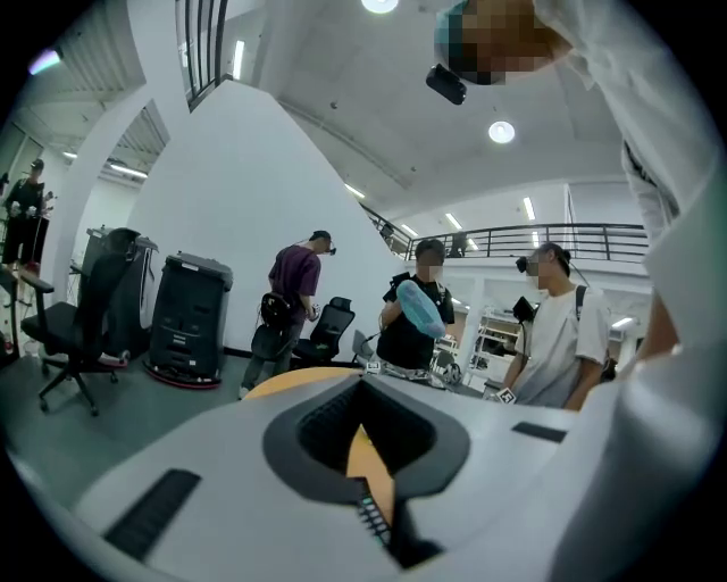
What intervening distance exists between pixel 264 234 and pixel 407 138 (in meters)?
4.762

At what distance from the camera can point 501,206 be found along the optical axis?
4.352 meters

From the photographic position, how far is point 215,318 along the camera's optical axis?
3.533ft

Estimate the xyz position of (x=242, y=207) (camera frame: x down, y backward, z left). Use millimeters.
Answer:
(-942, -1585, 1351)

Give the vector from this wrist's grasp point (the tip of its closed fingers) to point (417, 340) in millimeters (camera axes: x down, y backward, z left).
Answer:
(228, -821, -303)

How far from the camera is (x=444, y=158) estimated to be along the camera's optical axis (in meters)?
3.985

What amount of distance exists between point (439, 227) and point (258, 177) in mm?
7152

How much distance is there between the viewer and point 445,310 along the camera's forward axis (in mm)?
978

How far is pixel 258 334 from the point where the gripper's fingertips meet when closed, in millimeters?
1397

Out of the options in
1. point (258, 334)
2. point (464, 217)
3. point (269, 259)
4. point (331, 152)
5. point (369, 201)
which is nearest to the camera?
point (258, 334)

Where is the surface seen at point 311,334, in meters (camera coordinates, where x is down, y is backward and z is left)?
(0.561, -2.114, 0.653)

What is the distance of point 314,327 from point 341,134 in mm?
5550

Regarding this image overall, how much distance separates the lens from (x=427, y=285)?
39.49 inches

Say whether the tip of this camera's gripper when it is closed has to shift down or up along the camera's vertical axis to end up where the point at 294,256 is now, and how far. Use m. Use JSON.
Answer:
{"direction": "up", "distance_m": 0.328}

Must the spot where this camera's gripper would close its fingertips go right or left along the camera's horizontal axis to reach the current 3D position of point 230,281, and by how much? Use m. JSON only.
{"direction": "left", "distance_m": 1.109}

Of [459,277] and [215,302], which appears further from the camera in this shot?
[459,277]

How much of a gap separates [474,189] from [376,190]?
3.639m

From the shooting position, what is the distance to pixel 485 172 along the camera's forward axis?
3685 millimetres

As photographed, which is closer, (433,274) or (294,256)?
(433,274)

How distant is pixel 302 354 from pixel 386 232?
13.739 feet

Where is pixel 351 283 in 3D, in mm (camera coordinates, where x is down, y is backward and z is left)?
(-113, -2567, 169)

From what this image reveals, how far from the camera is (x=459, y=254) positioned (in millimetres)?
4190

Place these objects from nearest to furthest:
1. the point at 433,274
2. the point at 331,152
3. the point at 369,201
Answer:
the point at 433,274 < the point at 331,152 < the point at 369,201

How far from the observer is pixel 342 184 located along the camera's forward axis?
227.2 centimetres

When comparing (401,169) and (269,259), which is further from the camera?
(401,169)

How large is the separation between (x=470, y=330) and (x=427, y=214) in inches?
194.74

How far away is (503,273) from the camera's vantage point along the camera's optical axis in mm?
2921
